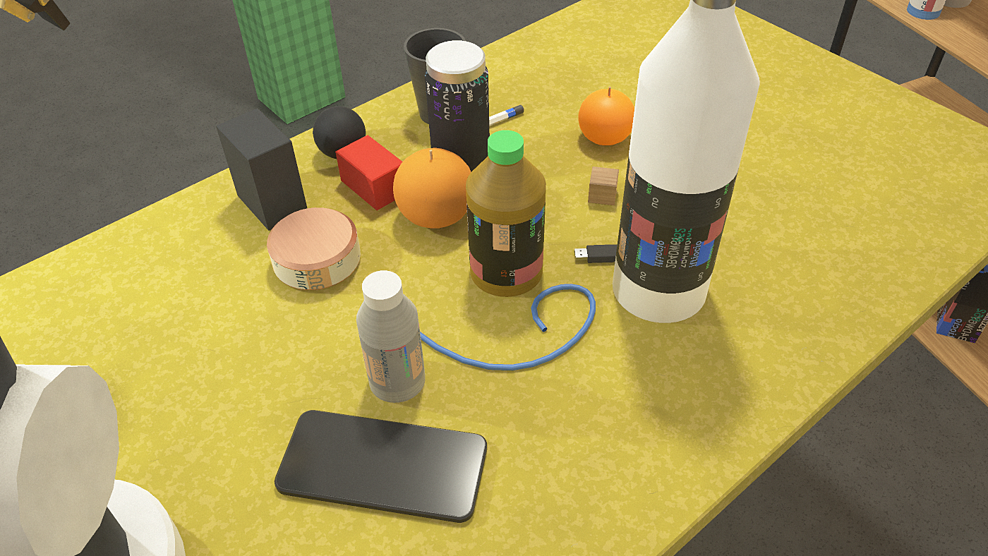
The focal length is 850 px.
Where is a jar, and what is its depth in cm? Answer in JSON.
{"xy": [458, 100], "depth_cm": 82.2}
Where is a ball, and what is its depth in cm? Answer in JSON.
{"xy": [337, 129], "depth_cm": 89.9}
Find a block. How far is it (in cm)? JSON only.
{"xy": [368, 171], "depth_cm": 86.1}
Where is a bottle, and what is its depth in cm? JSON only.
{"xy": [506, 219], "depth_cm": 72.6}
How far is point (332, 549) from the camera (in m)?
0.63
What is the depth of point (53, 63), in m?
2.42
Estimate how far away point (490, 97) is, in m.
1.01
